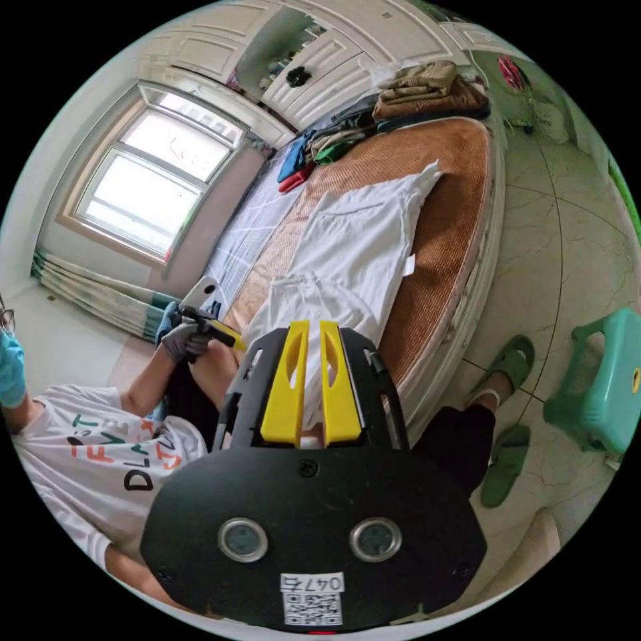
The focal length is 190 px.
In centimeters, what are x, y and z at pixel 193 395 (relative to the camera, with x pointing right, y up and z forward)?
(-33.8, -18.3, 40.6)

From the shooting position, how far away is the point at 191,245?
155.8 centimetres

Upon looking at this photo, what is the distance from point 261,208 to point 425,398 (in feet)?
4.083

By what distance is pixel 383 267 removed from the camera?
0.254m

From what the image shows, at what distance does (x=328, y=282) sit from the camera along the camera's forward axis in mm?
319

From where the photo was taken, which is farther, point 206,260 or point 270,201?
point 206,260

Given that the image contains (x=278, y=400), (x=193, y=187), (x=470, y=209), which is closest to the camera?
(x=278, y=400)

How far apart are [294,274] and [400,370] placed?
12.33 inches

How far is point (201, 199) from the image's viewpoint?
1436 mm

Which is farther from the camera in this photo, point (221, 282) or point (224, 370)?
point (221, 282)

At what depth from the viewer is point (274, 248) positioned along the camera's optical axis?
1.953 feet

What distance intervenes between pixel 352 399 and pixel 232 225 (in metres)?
1.981

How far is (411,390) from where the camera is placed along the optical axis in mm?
218

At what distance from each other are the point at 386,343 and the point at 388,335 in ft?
0.035

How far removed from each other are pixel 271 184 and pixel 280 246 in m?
0.961

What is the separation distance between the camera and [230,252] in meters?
1.082

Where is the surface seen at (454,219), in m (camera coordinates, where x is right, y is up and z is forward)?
(0.193, 0.155, 0.207)

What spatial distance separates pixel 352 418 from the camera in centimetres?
6.5

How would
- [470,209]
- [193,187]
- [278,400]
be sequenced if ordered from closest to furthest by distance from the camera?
[278,400] → [470,209] → [193,187]

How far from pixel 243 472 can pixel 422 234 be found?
31.5 centimetres

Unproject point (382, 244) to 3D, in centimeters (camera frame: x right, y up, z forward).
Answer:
(9.3, 12.6, 26.6)

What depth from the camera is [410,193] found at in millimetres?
232

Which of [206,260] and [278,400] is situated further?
[206,260]
